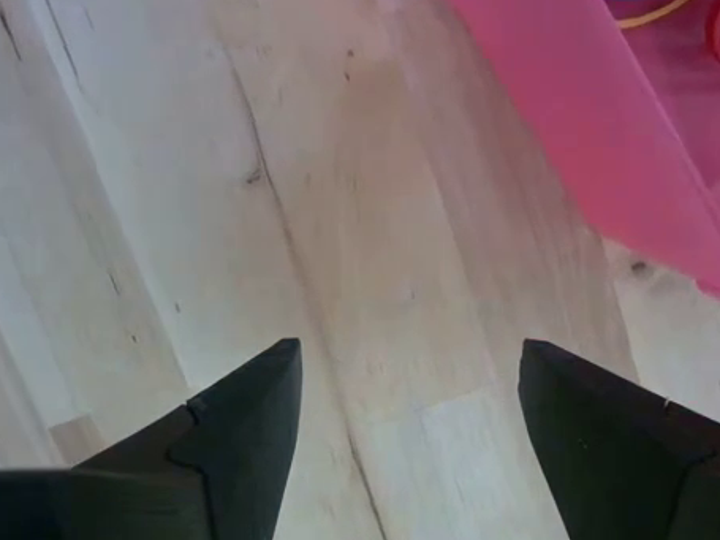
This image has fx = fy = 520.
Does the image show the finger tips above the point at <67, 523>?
Yes
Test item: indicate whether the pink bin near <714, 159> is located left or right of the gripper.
Right
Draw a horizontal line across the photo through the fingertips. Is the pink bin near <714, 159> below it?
No
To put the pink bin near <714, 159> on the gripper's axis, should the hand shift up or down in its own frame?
Up
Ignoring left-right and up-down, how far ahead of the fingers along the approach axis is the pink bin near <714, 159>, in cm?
Around 6.3cm
